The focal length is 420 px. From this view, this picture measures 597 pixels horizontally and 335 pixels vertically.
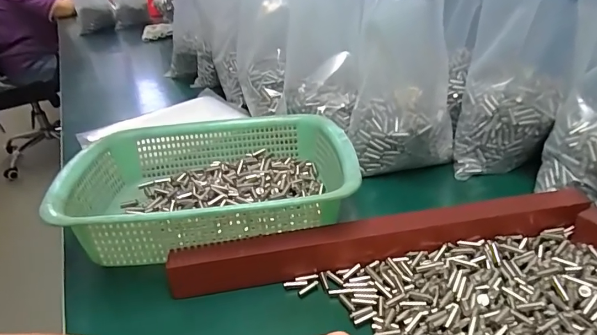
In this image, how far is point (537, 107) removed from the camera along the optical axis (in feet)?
1.559

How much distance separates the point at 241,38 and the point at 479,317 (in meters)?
0.634

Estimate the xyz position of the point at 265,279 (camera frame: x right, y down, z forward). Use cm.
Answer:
(-3.0, 10.3, 38.2)

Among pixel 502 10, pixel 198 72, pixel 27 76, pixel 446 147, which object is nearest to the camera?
pixel 502 10

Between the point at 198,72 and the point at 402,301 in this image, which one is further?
the point at 198,72

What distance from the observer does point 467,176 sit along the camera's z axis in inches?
20.53

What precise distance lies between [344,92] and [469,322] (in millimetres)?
370

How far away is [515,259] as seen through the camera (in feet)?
1.255

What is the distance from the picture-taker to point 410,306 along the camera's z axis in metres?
0.342

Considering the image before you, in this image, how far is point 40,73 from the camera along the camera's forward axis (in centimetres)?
204.5

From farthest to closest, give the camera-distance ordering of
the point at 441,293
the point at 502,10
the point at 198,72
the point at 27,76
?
the point at 27,76
the point at 198,72
the point at 502,10
the point at 441,293

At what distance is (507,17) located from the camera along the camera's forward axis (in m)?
0.468

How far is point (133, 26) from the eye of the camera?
157.2 cm

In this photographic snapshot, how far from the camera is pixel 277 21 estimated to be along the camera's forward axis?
707 mm

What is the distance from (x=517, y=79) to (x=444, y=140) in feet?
0.347

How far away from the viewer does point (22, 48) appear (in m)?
1.964

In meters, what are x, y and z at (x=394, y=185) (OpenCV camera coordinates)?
(0.123, 0.024, 0.532)

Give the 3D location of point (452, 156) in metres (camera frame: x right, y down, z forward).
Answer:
(0.203, -0.015, 0.549)

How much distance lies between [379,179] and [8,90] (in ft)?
7.033

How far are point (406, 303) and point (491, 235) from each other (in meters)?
0.122

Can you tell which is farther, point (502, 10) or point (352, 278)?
point (502, 10)

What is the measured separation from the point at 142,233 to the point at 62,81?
6.647ft

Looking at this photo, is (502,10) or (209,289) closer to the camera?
(209,289)
